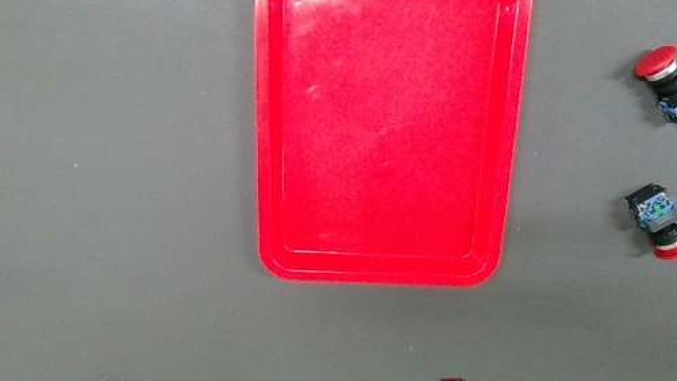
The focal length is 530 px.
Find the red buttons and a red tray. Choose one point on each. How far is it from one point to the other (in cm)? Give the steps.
Red buttons: pixel (660, 220), depth ≈ 54.3 cm
Red tray: pixel (389, 116), depth ≈ 55.7 cm
Gap in the image plane ≈ 30.2 cm
Depth gap = 55.7 − 54.3 = 1.4 cm
Distance = √(gap in the image plane² + depth gap²) = √(30.2² + 1.4²) = 30.2 cm
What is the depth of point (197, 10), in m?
0.536
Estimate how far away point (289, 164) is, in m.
0.577
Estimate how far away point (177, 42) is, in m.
0.547
